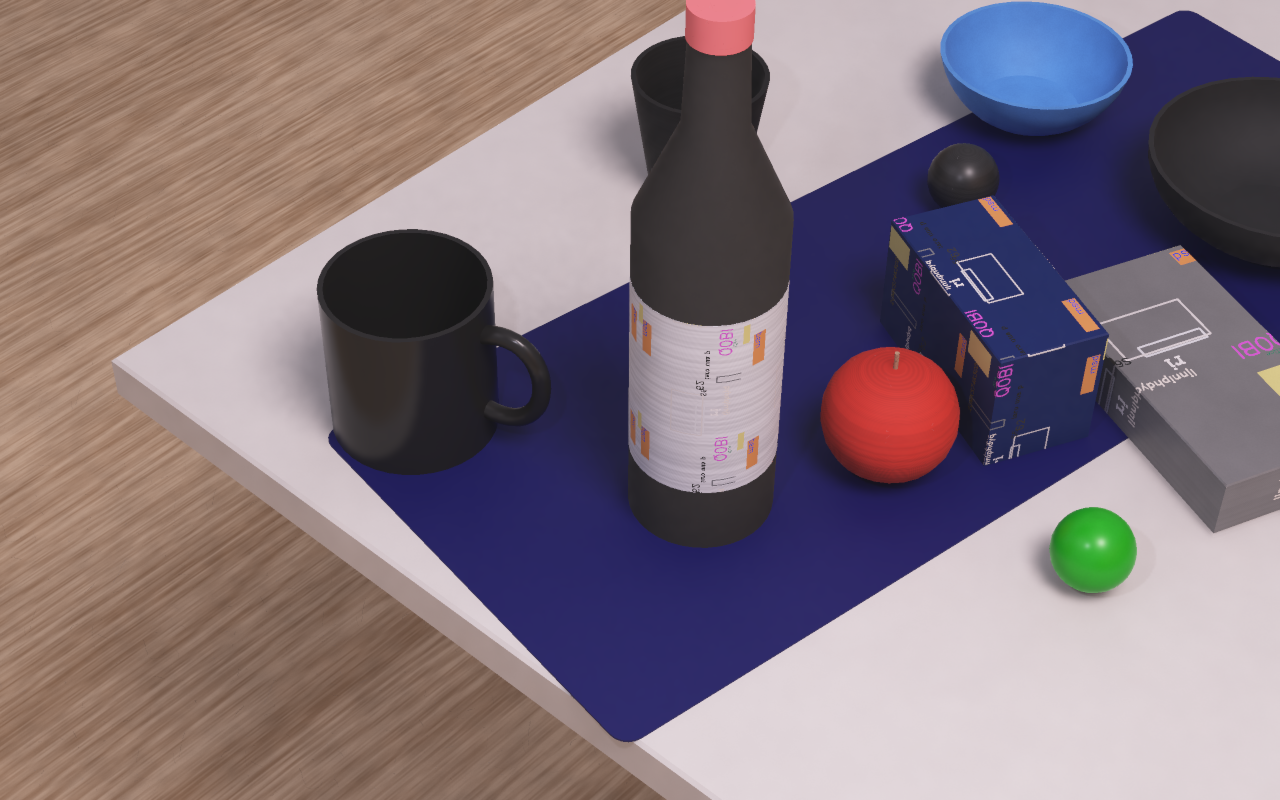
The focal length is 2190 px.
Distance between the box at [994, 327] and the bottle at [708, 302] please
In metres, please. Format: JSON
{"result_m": 0.20}

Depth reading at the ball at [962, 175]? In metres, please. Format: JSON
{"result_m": 1.29}

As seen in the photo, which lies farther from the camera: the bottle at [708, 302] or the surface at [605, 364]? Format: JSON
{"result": "surface at [605, 364]"}

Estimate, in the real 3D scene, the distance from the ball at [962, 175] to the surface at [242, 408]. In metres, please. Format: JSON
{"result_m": 0.44}

